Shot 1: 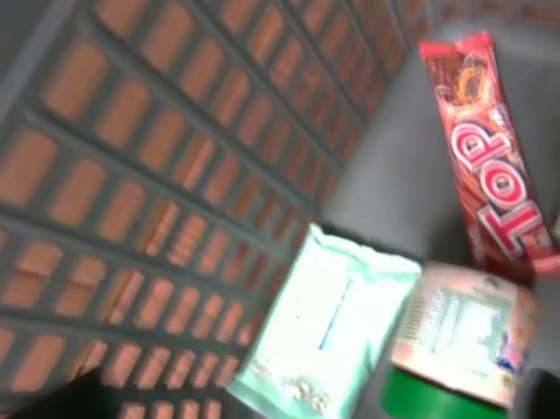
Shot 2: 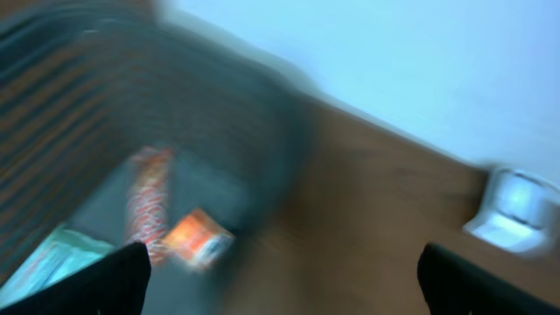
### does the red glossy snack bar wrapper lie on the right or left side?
left

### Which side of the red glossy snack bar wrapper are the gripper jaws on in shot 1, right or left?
left

